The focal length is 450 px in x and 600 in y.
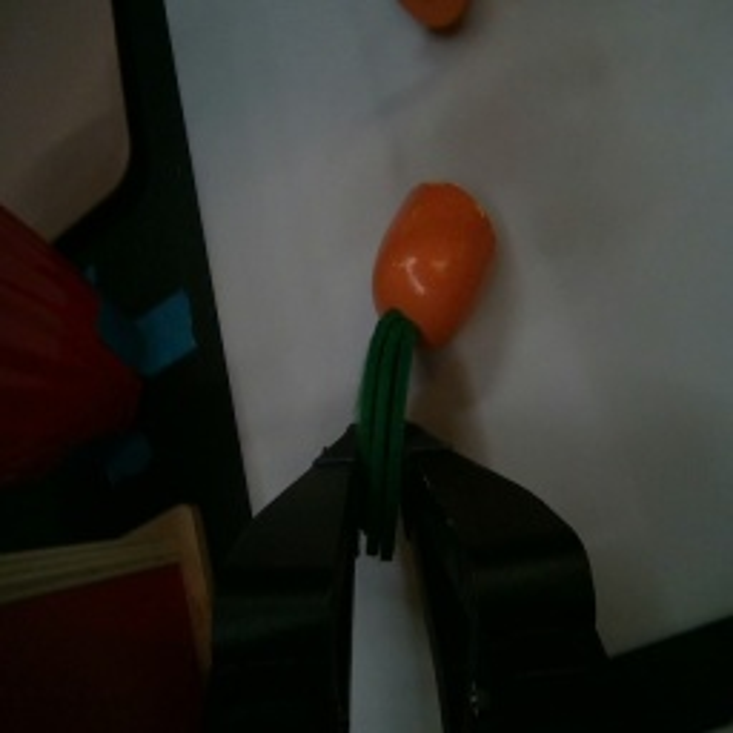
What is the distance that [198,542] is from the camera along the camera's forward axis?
0.605 feet

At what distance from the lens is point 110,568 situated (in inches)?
5.81

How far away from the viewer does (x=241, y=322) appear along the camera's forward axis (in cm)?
19.8

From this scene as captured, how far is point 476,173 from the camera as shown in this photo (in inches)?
7.21

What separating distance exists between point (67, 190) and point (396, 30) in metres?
0.18

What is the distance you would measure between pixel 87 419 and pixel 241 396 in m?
0.06

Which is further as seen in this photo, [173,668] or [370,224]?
[370,224]

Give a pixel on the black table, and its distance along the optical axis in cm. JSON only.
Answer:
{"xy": [173, 290], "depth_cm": 21.1}

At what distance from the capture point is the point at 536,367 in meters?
0.17

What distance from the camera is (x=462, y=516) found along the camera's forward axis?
8.5cm

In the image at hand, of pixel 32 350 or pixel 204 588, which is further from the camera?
pixel 204 588

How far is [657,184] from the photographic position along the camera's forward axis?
0.17 m

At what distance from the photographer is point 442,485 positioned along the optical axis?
9.7cm

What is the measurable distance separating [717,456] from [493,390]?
0.242 ft

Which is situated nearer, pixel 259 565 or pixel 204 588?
pixel 259 565

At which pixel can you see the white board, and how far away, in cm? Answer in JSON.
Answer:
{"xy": [614, 261], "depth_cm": 16.5}

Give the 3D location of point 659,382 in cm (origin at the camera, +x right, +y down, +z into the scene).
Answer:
(10.6, 0.3, 15.5)

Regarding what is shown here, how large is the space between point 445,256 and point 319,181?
0.08 metres

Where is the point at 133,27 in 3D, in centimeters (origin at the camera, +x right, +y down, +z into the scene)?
(-12.5, -14.3, 24.5)
